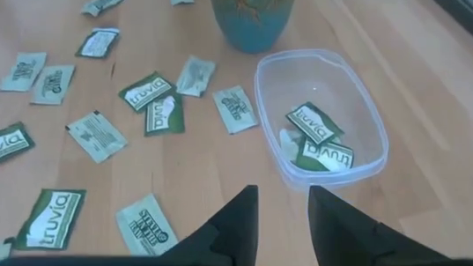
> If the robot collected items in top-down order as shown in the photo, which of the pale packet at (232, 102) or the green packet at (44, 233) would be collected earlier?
The pale packet
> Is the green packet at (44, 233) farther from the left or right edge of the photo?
Right
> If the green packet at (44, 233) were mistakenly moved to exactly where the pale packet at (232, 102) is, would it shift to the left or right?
Right
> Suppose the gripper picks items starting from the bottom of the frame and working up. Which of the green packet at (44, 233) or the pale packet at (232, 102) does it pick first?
The green packet
